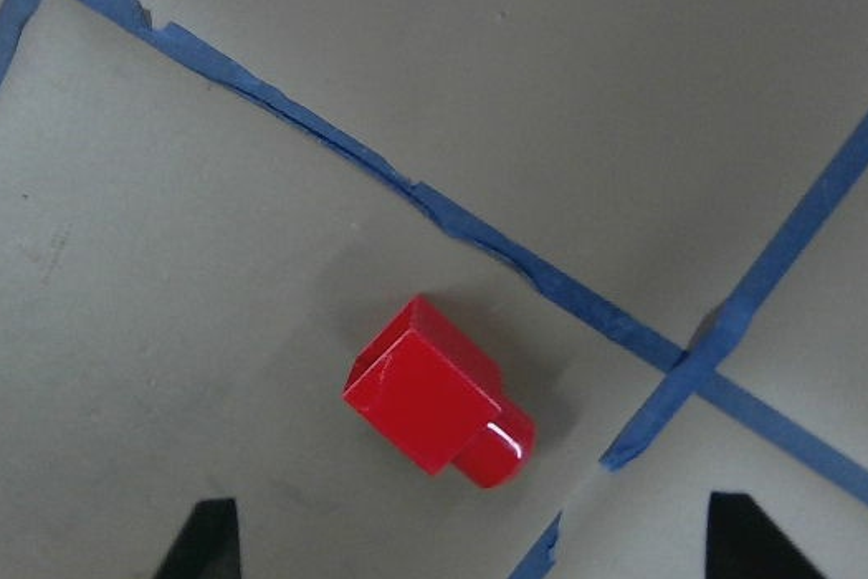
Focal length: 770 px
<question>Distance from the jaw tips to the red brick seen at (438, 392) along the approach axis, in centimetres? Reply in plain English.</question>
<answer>Measured along the approach axis, the fingertips are short of the red brick seen at (438, 392) by 5.8 centimetres.</answer>
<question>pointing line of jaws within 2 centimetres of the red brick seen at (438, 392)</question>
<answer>yes</answer>
